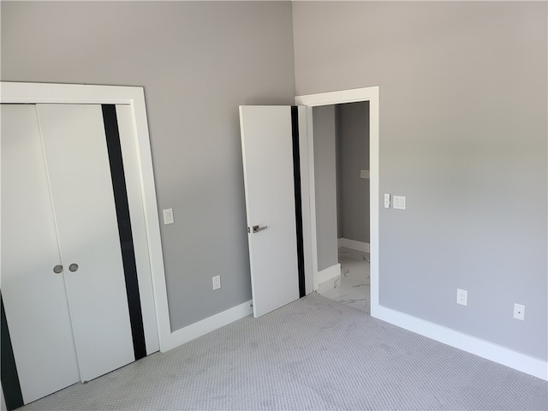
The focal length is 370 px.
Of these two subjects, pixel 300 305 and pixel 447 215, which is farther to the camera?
pixel 300 305

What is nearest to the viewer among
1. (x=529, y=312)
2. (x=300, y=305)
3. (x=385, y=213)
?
(x=529, y=312)

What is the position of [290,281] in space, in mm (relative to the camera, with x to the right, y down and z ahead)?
(165, 751, 3637)

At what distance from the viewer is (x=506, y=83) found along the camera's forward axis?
229 cm

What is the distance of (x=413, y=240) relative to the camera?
115 inches

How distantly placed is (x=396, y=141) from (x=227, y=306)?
2.03 m

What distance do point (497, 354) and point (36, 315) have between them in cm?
315

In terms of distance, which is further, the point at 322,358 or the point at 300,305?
the point at 300,305

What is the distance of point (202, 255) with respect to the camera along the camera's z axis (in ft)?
10.1

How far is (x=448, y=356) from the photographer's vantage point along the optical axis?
8.88ft

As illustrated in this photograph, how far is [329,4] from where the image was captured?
10.3 ft

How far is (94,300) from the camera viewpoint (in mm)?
2594

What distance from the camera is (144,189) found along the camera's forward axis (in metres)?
2.67

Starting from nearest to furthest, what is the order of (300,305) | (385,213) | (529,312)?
(529,312) → (385,213) → (300,305)

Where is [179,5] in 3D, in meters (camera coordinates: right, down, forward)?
(-0.70, -1.48, 2.71)

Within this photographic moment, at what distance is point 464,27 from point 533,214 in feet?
4.21

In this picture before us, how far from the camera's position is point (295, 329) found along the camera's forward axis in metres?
3.18

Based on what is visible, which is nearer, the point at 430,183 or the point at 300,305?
the point at 430,183

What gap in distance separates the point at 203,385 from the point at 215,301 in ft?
2.66

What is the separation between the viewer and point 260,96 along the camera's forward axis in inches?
130

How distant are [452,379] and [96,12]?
11.0 ft

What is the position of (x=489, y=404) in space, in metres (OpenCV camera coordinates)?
(1.30, 1.20, 2.21)

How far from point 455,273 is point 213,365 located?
192 cm
